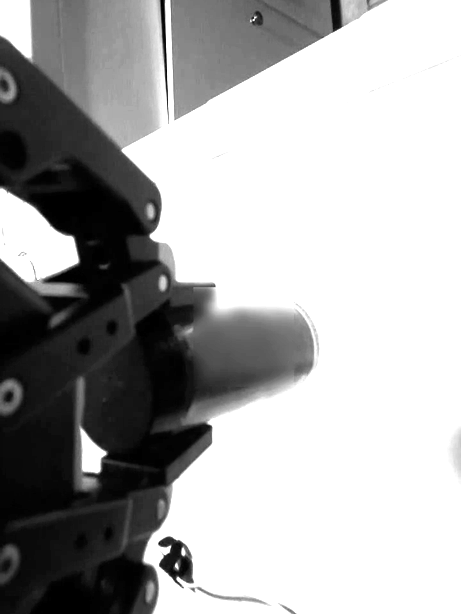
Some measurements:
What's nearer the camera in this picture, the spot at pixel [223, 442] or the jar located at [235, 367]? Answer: The nearer to the camera, of the spot at pixel [223, 442] and the jar located at [235, 367], is the jar located at [235, 367].
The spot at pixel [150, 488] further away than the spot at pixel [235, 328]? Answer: no
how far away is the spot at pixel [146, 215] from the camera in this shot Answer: The spot at pixel [146, 215] lies at roughly 0.116 metres from the camera.
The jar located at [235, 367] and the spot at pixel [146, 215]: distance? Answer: The segment joining the jar located at [235, 367] and the spot at pixel [146, 215] has a length of 0.063 metres.
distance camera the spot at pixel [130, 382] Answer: The distance between the camera and the spot at pixel [130, 382] comes out to 0.134 metres.
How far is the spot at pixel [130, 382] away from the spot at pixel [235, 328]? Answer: The distance from the spot at pixel [130, 382] to the spot at pixel [235, 328] is 0.043 metres.
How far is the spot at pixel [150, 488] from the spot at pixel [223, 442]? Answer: Straight-line distance, the spot at pixel [150, 488] to the spot at pixel [223, 442]: 0.303 metres.
